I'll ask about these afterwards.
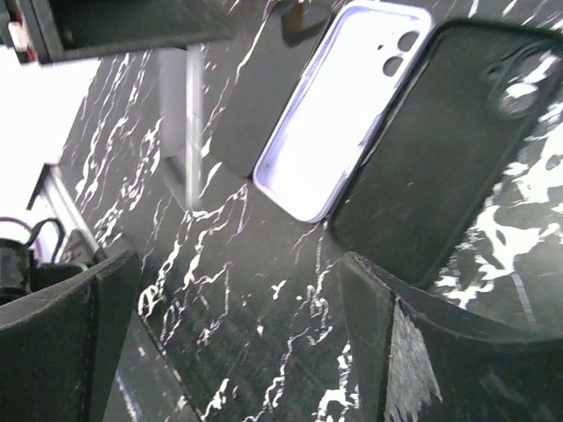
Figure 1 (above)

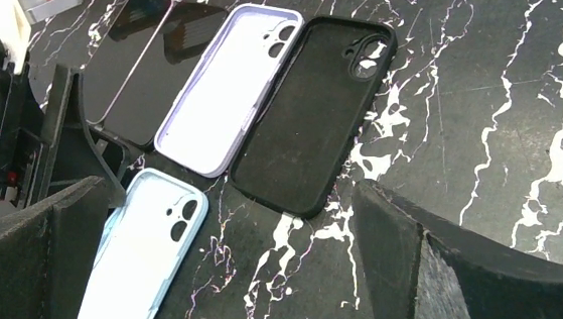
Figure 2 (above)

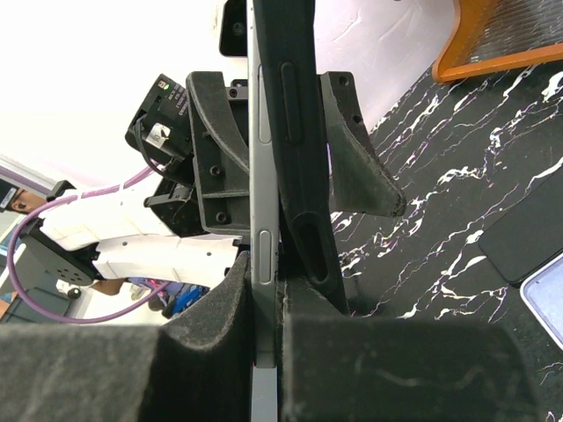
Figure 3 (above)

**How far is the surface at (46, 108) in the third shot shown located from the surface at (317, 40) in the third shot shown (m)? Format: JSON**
{"estimate_m": 0.472}

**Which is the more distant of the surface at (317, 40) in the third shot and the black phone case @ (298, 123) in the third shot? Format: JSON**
{"estimate": "surface at (317, 40) in the third shot"}

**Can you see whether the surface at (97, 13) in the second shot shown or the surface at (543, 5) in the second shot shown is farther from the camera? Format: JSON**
{"estimate": "surface at (97, 13) in the second shot shown"}

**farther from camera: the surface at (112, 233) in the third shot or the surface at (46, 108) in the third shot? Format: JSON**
{"estimate": "surface at (46, 108) in the third shot"}

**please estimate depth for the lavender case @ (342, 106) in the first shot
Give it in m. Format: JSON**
{"estimate_m": 0.269}

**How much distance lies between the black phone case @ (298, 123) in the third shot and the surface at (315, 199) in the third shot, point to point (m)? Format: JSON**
{"estimate_m": 0.021}

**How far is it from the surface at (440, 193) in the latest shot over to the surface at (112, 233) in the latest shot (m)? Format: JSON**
{"estimate_m": 0.397}

